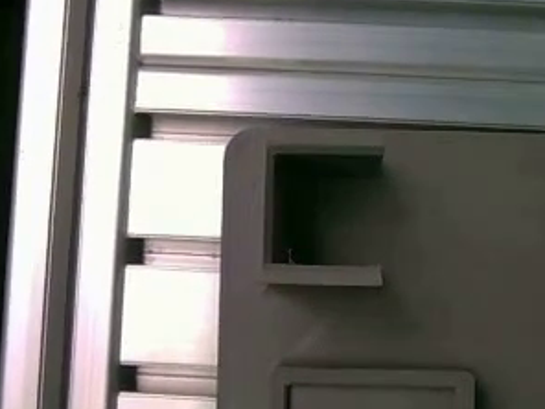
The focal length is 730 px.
From this vantage point, how far off is the surface at (43,408)? (in m) Tell me briefly. Roughly 0.232 m from the viewpoint.
So is the surface at (359,46) further from the camera than 0.1 m, would you say? Answer yes or no. yes
Depth of the surface at (503,155) from the viewer? (in m) Tell me briefly. About 0.218 m.
Please tell me the depth of the surface at (266,338) as seen from the camera. (in m) Tell me briefly. Close to 0.219 m.
How far away from the viewer does the surface at (415,96) sit? (in m) Tell me briefly. Its depth is about 0.229 m.
What's the camera's distance to the surface at (91,199)? (in m) Tell me briefly. Estimated at 0.237 m.
What is the distance between the camera and the surface at (475,380)? (in m) Tell me briefly. Close to 0.211 m.
